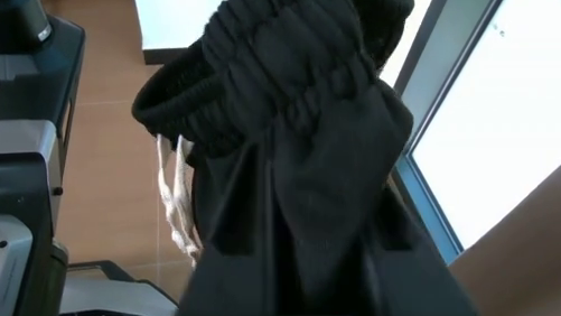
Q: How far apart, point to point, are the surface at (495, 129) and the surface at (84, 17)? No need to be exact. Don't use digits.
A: two hundred nine centimetres
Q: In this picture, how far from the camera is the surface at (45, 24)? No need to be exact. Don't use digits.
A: forty-nine centimetres
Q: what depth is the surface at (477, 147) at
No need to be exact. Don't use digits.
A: one hundred nineteen centimetres
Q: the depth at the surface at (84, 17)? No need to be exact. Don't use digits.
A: one hundred ninety-nine centimetres
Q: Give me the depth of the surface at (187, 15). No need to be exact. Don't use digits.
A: one hundred sixty-nine centimetres
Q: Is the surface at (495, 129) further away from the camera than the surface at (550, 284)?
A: yes
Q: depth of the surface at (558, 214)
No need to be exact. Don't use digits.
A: sixty-five centimetres
